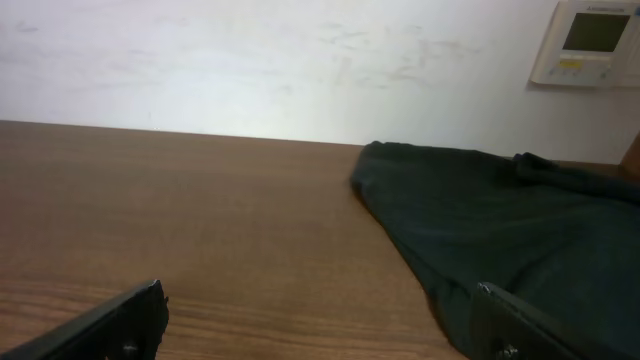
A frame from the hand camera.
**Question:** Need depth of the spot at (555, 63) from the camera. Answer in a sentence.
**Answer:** It's about 20.7 inches away.

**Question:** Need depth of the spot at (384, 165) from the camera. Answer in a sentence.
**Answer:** It's about 20.7 inches away.

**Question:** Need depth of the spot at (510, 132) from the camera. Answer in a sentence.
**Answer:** It's about 23.5 inches away.

